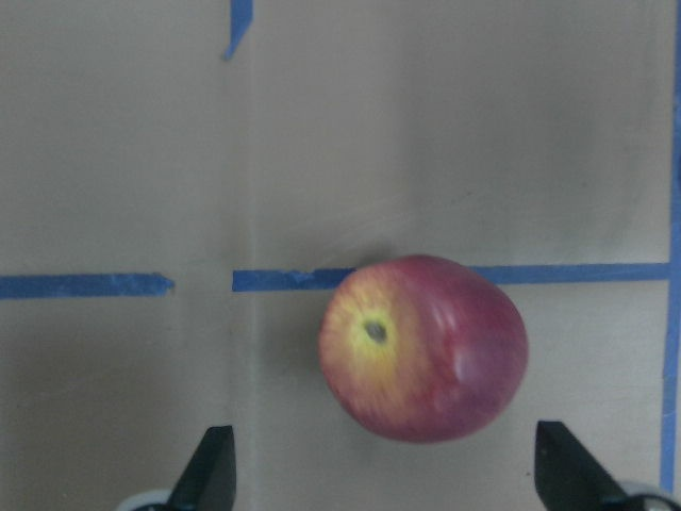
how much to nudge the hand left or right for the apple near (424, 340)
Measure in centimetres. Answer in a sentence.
The left/right gap between the gripper fingers and the apple near (424, 340) measures 1.8 cm to the right.

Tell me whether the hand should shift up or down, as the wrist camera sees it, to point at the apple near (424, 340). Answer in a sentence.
Going by the hand-eye camera, the hand must shift toward the apple near (424, 340) up.

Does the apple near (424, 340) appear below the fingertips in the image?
No.

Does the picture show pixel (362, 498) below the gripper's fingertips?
Yes.

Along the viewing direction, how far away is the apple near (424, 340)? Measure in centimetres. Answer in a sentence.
In this image, the depth of the apple near (424, 340) is roughly 18.5 cm.

